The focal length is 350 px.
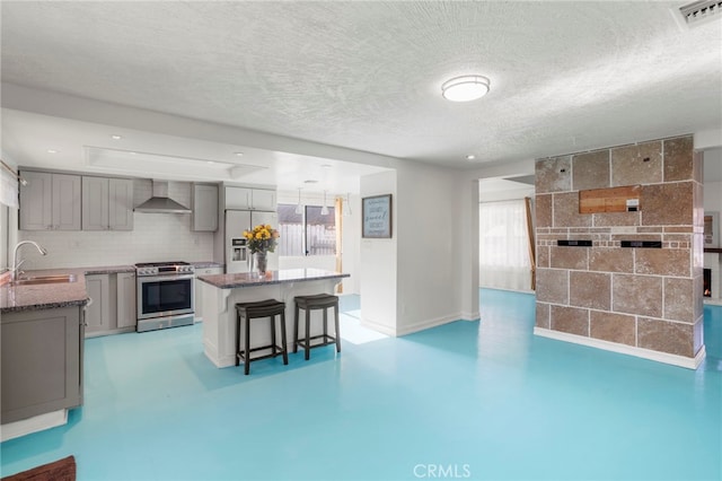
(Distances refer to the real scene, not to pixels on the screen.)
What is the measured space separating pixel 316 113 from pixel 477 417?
115 inches

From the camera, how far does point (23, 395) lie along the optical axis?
8.57ft

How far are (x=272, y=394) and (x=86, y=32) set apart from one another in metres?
2.95

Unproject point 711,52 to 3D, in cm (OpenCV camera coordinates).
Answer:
(213, -114, 215)

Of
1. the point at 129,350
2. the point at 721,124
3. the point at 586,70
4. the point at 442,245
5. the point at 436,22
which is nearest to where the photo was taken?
the point at 436,22

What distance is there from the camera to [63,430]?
105 inches

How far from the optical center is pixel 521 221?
8906 millimetres

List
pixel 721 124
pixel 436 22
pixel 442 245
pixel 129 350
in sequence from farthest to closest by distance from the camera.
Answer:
pixel 442 245 → pixel 129 350 → pixel 721 124 → pixel 436 22

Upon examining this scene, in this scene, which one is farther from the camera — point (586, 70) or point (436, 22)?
point (586, 70)

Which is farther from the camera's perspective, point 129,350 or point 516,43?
point 129,350

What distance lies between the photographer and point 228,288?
12.3 feet

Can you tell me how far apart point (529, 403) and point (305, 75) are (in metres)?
3.21

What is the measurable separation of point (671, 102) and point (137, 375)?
18.3 feet

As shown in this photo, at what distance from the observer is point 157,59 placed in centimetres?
224

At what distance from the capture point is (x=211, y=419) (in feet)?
9.25

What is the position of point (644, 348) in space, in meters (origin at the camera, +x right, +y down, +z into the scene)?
(3.36, 1.28, 4.20)

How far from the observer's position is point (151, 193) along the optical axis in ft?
19.3

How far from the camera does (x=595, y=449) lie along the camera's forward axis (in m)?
2.43

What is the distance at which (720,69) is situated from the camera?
7.79 feet

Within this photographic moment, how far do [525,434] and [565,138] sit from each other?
3.18 meters

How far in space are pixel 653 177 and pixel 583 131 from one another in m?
1.16

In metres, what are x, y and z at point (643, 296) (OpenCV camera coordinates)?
(3.36, 0.66, 4.21)

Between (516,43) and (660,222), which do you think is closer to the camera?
(516,43)
